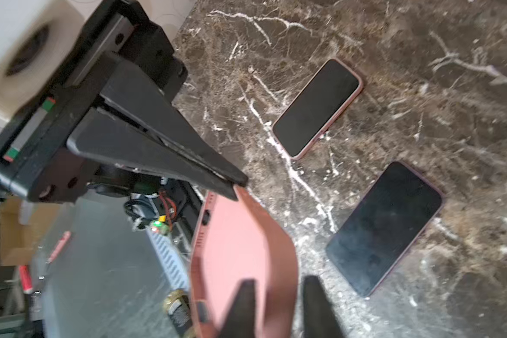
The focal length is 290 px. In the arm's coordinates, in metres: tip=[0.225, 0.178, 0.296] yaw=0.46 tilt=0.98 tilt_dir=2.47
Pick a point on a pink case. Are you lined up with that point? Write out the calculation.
Pink case: at (353, 73)
Spot straight below the gripper: (413, 263)
Offset right in the image ≈ -0.039 m
Offset up in the image ≈ 0.234 m
Image right, in the arm's axes = (cos(yaw), sin(yaw)) = (cos(0.46), sin(0.46)) = (0.896, 0.444)
Image up, in the arm's axes = (-sin(yaw), cos(yaw)) = (-0.444, 0.896)
Move = offset right × image right + offset up × image up = -0.039 × (0.896, 0.444) + 0.234 × (-0.444, 0.896) = (-0.139, 0.192) m
New position = tip + move = (0.225, 0.178) + (-0.139, 0.192) = (0.086, 0.370) m
Length of the move = √((-0.139)² + 0.192²) = 0.237 m
Lined up (within 0.02 m)? 0.237 ≥ 0.02, so no
